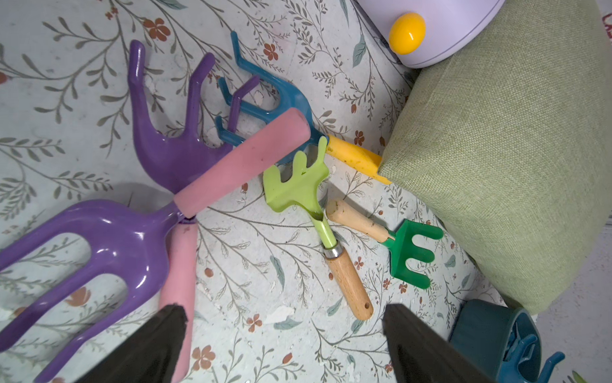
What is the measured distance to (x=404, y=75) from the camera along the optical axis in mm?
297

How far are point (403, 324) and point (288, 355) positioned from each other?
0.587 feet

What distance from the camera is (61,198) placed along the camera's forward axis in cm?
12.5

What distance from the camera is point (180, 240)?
0.140 m

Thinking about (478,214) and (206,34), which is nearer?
(206,34)

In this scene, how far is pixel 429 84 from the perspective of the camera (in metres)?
0.232

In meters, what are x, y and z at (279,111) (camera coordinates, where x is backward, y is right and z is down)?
(-0.194, -0.025, -0.066)

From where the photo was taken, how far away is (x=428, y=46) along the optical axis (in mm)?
229

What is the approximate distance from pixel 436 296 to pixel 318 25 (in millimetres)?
375

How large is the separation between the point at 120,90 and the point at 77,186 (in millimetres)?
65

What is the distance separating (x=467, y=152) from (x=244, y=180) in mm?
186

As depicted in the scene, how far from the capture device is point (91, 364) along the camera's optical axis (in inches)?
5.30

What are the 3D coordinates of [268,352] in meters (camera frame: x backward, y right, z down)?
(-0.203, -0.035, 0.139)

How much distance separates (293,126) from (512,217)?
0.229 m

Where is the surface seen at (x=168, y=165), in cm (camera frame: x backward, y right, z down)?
(-14.1, -9.2, -1.6)

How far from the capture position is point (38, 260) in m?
0.120

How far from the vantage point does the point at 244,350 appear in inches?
7.51

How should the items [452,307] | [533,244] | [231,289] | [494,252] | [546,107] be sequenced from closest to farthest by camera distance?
[231,289] < [546,107] < [533,244] < [494,252] < [452,307]

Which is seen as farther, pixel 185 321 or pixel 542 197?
pixel 542 197

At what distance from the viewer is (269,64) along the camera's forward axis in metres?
0.197

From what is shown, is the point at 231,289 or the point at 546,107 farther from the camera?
the point at 546,107

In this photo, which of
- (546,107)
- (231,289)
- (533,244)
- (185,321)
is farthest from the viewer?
(533,244)

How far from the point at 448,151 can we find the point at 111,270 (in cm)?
25.8
